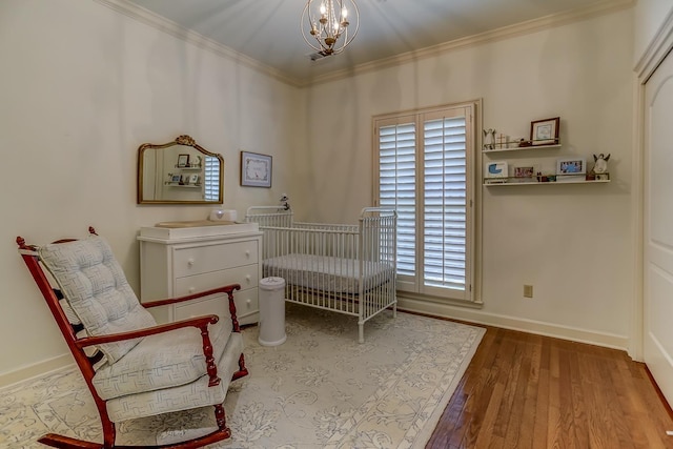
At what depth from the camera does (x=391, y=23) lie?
2789mm

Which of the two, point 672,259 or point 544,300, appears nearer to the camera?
point 672,259

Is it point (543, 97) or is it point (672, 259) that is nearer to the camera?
point (672, 259)

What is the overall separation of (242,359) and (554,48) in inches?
134

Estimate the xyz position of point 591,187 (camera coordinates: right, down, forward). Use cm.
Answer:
(203, -29, 260)

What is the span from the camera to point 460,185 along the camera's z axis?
122 inches

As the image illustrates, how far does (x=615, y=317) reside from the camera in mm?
2562

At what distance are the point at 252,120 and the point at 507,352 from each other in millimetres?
3247

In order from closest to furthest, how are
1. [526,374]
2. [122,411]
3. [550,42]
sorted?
[122,411]
[526,374]
[550,42]

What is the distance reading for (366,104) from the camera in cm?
367

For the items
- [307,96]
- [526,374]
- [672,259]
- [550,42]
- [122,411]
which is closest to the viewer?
[122,411]

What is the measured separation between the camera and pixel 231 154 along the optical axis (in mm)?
3363

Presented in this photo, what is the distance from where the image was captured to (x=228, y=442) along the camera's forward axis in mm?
1542

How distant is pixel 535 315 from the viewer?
2863mm

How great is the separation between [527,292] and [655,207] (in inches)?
44.4

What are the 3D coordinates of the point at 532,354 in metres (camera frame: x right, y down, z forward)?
(1.47, 0.98, 2.45)

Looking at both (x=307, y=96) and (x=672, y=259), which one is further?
(x=307, y=96)

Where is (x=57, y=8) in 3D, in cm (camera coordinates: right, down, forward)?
(-187, -144, 219)

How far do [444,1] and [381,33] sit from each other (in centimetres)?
64

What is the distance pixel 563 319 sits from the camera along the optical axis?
2.75 meters

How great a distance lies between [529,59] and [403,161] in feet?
4.47

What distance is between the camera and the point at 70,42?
225 cm

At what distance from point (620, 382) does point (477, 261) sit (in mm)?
1289
